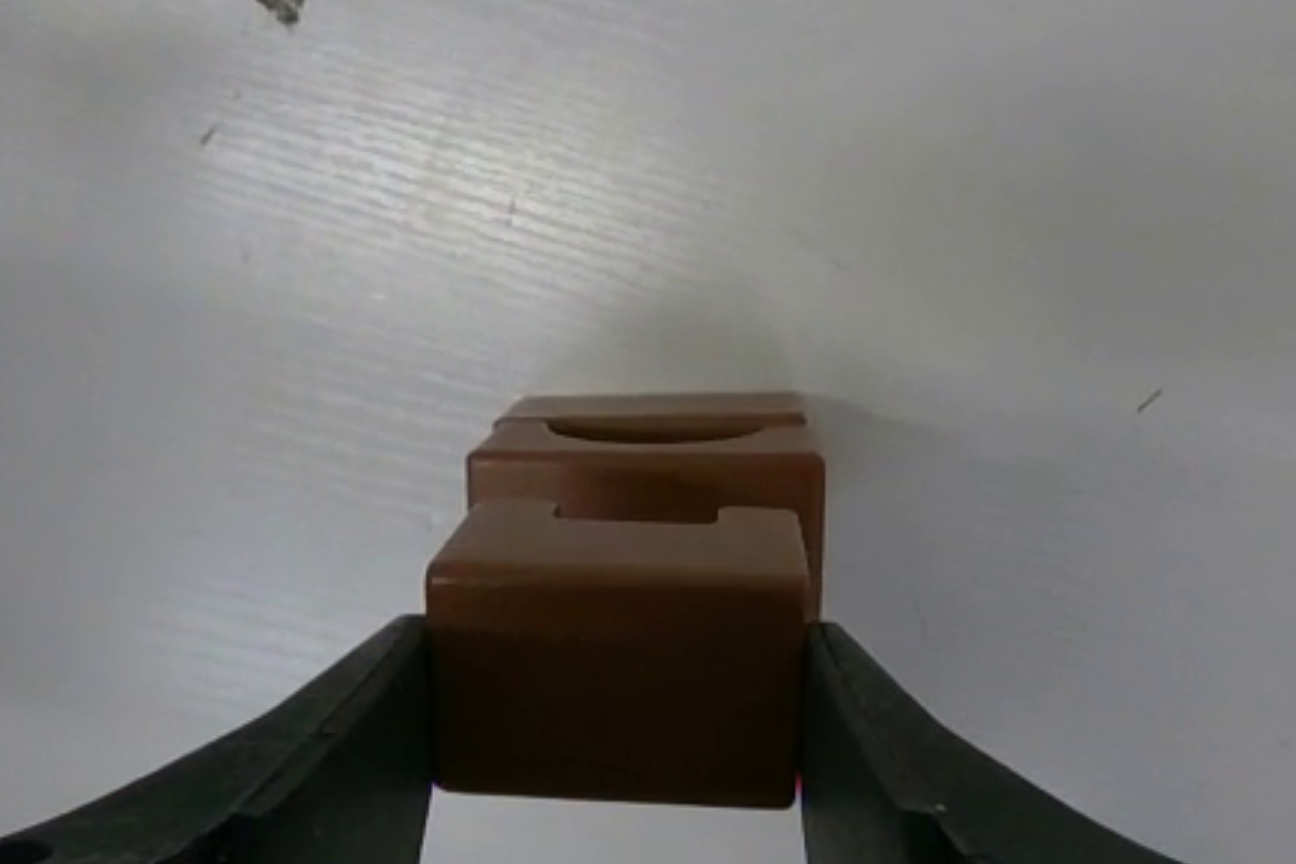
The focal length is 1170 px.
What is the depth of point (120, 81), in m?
0.241
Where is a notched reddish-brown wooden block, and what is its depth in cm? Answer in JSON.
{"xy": [618, 659], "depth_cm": 13.3}
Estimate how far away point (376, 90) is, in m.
0.238
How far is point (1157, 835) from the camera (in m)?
0.263
